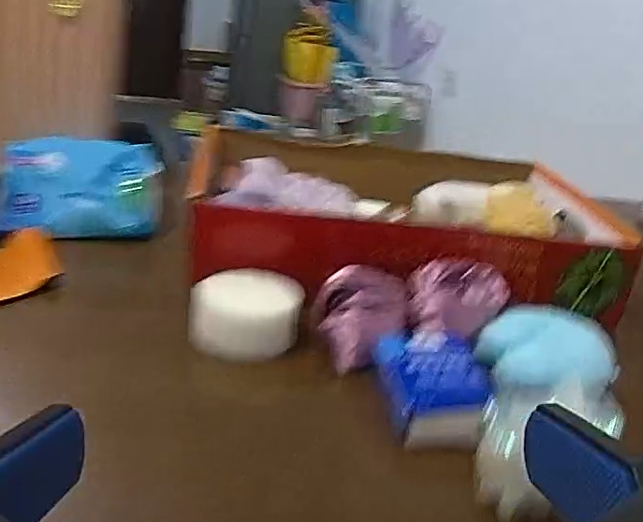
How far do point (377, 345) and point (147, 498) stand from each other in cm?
16.4

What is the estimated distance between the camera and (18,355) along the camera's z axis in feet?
1.187

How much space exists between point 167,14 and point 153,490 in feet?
15.281

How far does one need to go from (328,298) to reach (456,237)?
100 mm

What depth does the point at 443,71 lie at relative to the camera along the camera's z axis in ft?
6.980

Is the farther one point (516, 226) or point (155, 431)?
point (516, 226)

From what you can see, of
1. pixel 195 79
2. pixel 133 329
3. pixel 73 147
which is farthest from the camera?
pixel 195 79

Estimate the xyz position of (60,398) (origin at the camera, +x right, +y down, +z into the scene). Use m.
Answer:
(-0.132, 0.070, 0.334)

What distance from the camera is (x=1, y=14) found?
535 millimetres

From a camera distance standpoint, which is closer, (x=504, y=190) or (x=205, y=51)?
(x=504, y=190)

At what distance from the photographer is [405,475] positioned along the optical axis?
321 mm

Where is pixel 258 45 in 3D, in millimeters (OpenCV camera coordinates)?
(-284, -981, 3075)

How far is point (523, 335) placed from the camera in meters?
0.401

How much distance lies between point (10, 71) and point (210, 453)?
1.362 feet

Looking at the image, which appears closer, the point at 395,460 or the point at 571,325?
the point at 395,460

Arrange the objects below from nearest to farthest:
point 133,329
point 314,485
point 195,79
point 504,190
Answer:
point 314,485 < point 133,329 < point 504,190 < point 195,79

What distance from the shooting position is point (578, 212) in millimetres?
580

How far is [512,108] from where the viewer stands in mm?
1694

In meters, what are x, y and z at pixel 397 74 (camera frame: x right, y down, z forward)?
(0.283, -0.691, 2.526)

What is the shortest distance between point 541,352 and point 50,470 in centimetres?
32.4

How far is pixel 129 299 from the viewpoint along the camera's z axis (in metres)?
0.443

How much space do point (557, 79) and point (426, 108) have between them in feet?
2.561

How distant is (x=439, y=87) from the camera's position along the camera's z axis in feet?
7.022
